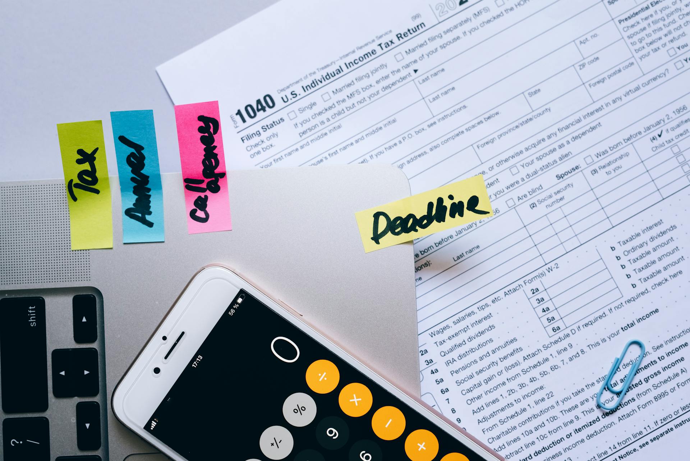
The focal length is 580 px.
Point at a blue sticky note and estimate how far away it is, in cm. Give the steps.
Pixel: (138, 175)
Edges: (131, 110), (145, 240)
Span in pixels = √((145 - 131)² + (240 - 110)²) = 131 px
Physical span ≈ 4.6 cm
Depth = focal length · physical span / span in pixels = 580 · 4.6 / 131 = 20.4 cm
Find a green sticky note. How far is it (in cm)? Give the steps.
Pixel: (86, 183)
Edges: (79, 121), (93, 247)
Span in pixels = √((93 - 79)² + (247 - 121)²) = 127 px
Physical span ≈ 4.5 cm
Depth = focal length · physical span / span in pixels = 580 · 4.5 / 127 = 20.6 cm
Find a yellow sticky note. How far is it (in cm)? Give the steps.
Pixel: (423, 213)
Edges: (360, 234), (487, 194)
Span in pixels = √((487 - 360)² + (234 - 194)²) = 133 px
Physical span ≈ 4.8 cm
Depth = focal length · physical span / span in pixels = 580 · 4.8 / 133 = 20.9 cm
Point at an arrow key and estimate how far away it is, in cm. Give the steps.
Pixel: (88, 425)
Edges: (88, 401), (88, 449)
Span in pixels = 449 - 401 = 48 px
Physical span ≈ 1.7 cm
Depth = focal length · physical span / span in pixels = 580 · 1.7 / 48 = 20.5 cm
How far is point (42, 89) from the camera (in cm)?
23.4
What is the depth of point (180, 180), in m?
0.209
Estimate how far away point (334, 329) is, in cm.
20.7
